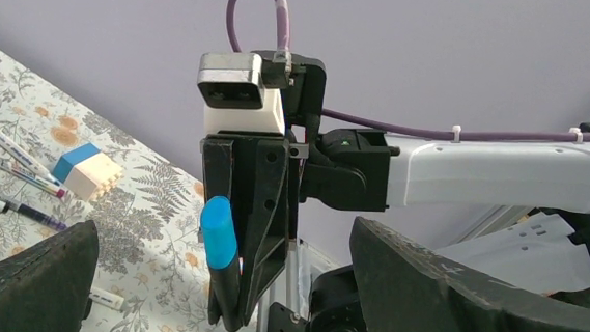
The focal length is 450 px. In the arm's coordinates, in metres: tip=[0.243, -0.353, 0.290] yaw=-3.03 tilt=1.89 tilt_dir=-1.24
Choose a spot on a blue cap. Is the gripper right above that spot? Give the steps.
Blue cap: pixel (217, 221)
Going straight down, the gripper lands: below the picture
Offset right in the picture ~ 0.022 m
Offset up in the picture ~ 0.076 m
Picture right, in the arm's axes = (cos(yaw), sin(yaw)) = (cos(-3.03), sin(-3.03)) = (-0.994, -0.111)
Picture up, in the arm's axes = (-sin(yaw), cos(yaw)) = (0.111, -0.994)
Move = offset right * picture right + offset up * picture up = 0.022 * (-0.994, -0.111) + 0.076 * (0.111, -0.994) = (-0.013, -0.078) m
Goal = tip + move = (0.243, -0.353) + (-0.013, -0.078) = (0.230, -0.431) m
Distance to move = sqrt((-0.013)**2 + (-0.078)**2) = 0.079 m
Lined up (within 0.02 m)? 0.079 >= 0.02, so no
